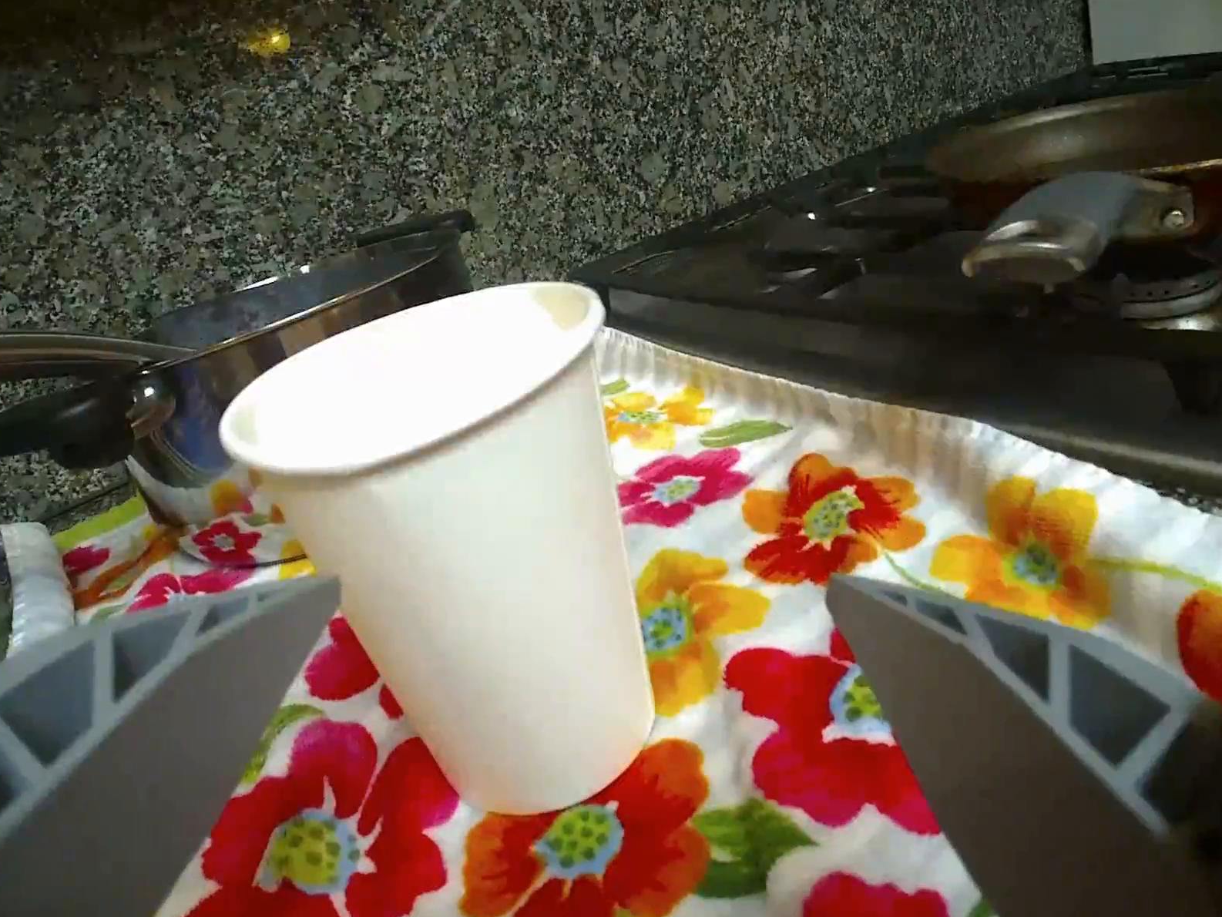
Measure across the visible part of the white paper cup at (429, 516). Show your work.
Real size ≈ 12.0 cm
Edge pixels: (404, 310), (465, 797)
Apparent size = √((465 - 404)² + (797 - 310)²) = 491 px
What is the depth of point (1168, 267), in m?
0.284
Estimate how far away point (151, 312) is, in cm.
50.8
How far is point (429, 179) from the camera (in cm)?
58.7
